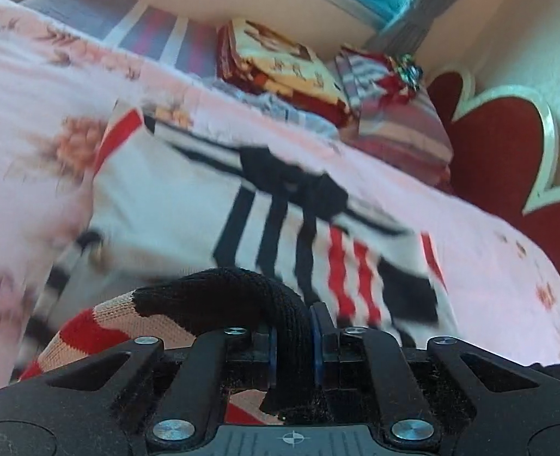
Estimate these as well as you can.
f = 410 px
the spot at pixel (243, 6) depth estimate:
171 centimetres
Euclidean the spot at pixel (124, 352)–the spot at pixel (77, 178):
28 centimetres
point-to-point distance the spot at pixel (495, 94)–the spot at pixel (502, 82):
16 centimetres
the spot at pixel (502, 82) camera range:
171 centimetres
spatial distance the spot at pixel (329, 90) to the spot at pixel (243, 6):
69 centimetres
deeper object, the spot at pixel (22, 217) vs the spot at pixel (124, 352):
the spot at pixel (22, 217)
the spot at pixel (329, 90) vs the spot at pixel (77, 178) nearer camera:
the spot at pixel (77, 178)
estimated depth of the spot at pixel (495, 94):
163 centimetres
